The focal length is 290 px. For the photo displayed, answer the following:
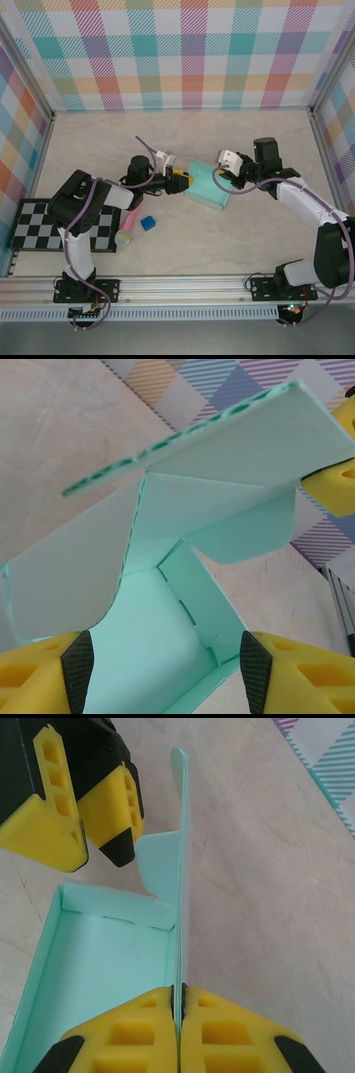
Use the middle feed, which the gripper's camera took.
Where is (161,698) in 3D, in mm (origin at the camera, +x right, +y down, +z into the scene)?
(-10, 104, 185)

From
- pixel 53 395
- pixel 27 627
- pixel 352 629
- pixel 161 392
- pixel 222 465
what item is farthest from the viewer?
pixel 161 392

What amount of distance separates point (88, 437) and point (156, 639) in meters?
0.26

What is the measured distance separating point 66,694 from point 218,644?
17.6 centimetres

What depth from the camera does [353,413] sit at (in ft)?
0.44

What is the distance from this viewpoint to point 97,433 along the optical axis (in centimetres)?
36.7

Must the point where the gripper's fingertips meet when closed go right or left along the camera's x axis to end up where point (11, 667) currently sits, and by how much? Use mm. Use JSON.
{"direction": "left", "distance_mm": 37}

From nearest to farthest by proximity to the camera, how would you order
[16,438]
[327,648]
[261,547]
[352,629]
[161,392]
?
[261,547] < [16,438] < [327,648] < [352,629] < [161,392]

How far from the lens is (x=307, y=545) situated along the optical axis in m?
0.67

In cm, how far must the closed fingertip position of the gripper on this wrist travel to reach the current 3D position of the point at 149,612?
13.2

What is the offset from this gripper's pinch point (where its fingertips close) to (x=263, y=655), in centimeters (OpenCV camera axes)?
(2.6, -0.5, -1.7)

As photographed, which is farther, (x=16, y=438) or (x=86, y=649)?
(x=16, y=438)

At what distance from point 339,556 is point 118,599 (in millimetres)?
603

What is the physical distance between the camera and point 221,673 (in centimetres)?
21.0

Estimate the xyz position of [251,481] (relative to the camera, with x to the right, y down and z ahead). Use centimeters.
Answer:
(3.1, -2.3, 12.4)

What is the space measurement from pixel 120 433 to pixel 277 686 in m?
0.41

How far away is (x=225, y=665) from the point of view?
0.727 ft

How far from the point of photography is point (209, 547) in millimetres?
214

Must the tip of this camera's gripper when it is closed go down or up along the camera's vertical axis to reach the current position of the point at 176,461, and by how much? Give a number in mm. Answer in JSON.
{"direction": "up", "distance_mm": 57}

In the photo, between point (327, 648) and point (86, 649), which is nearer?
point (86, 649)

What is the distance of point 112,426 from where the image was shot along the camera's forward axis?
409 millimetres

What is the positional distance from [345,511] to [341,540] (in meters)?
0.56

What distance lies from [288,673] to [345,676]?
0.53 inches

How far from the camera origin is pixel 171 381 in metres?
0.62

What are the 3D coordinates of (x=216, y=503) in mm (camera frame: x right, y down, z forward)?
(19, -17, 144)

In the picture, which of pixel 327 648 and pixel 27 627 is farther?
pixel 327 648

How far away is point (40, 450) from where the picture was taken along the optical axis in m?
0.27
